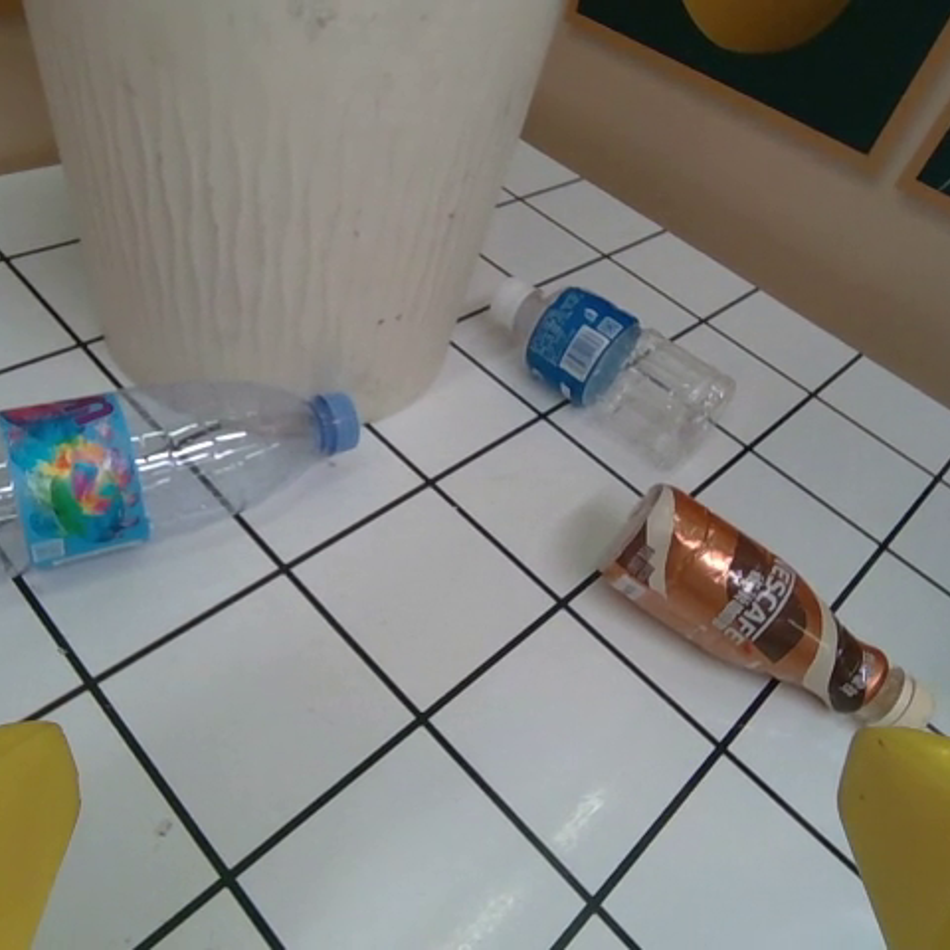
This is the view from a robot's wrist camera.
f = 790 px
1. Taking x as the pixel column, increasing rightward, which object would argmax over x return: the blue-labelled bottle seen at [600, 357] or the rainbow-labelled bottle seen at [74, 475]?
the blue-labelled bottle
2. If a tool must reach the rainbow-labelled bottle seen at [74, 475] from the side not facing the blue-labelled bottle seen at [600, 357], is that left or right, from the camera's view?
left
